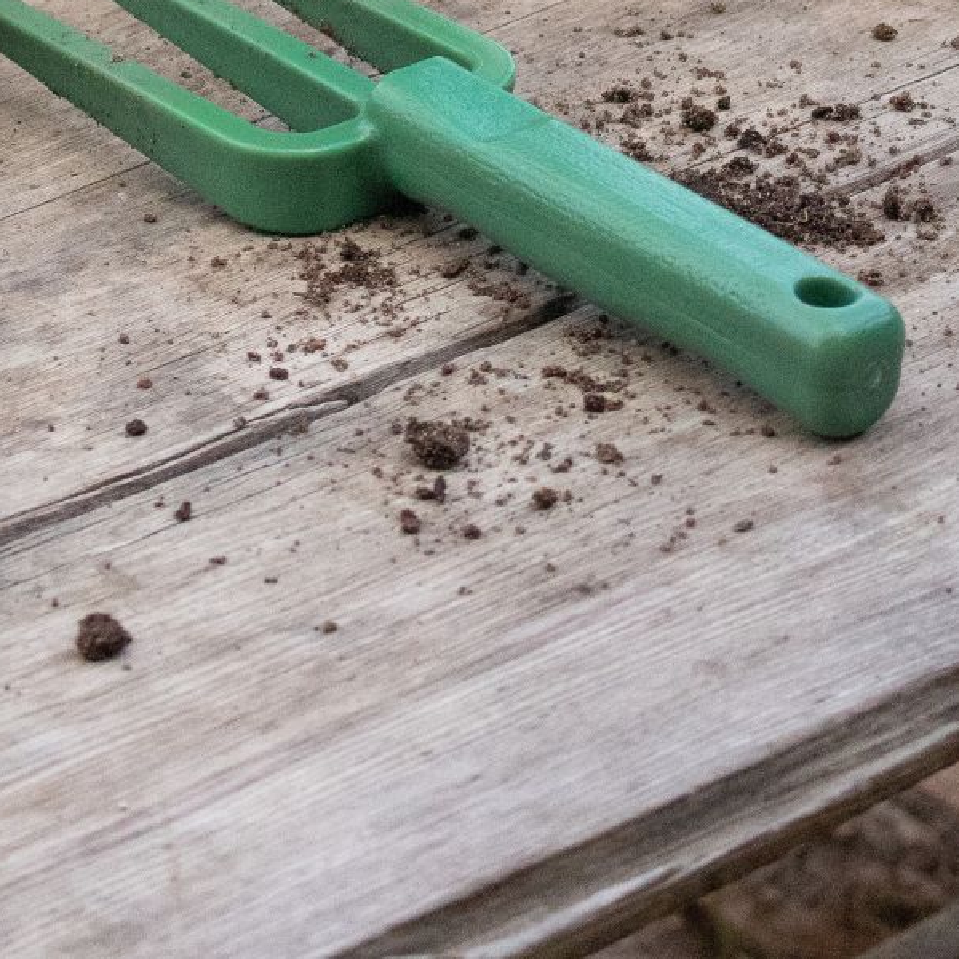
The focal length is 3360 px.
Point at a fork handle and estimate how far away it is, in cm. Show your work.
Pixel: (644, 246)
Edges: (374, 96), (897, 385)
Size in the image = sqrt((897 - 374)**2 + (385 - 96)**2) = 598 px
Actual size ~ 12.6 cm
Depth = focal length * actual size / size in the image = 3360 * 12.6 / 598 = 70.8 cm
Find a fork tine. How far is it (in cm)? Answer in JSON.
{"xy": [186, 123], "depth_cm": 77.5}
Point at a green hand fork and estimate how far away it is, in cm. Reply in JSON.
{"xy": [438, 157], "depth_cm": 74.7}
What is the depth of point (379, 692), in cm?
65.8
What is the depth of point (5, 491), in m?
0.71
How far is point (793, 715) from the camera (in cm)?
64.9
